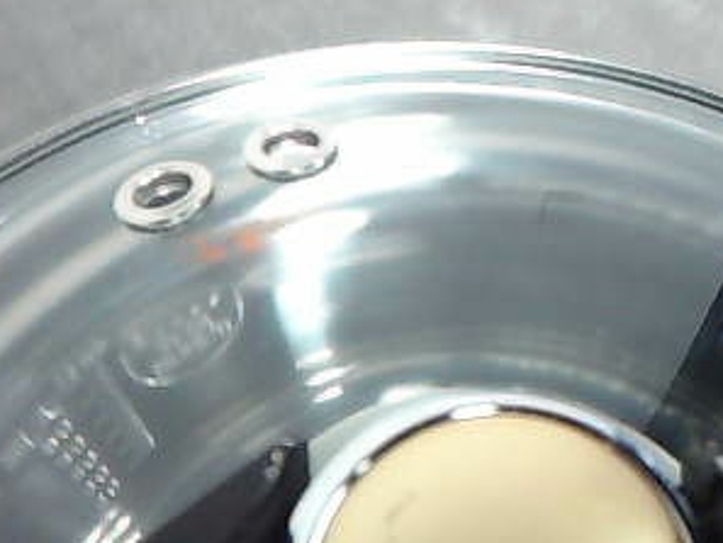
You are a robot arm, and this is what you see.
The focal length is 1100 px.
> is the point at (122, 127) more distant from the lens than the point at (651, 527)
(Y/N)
Y
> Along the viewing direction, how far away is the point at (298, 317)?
7.2 inches
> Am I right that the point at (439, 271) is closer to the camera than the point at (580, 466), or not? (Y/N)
N
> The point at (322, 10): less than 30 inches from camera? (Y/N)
Y
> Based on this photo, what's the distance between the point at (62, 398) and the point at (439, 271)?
2.4 inches
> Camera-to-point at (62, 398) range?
6.9 inches
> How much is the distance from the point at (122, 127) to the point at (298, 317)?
1.6 inches
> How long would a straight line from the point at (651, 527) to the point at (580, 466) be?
0.3 inches
